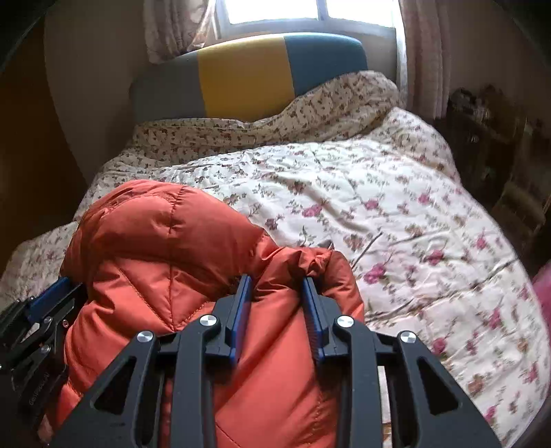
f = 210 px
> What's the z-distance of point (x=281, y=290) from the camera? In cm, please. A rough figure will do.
It's 11 centimetres away.
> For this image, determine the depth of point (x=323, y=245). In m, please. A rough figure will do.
Point (x=323, y=245) sits about 0.24 metres away.
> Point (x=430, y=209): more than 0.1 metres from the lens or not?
Yes
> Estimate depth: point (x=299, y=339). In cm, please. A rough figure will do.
Point (x=299, y=339) sits about 9 centimetres away.
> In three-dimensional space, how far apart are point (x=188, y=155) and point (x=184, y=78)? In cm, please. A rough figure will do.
Approximately 37 centimetres.
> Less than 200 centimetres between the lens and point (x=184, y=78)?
Yes
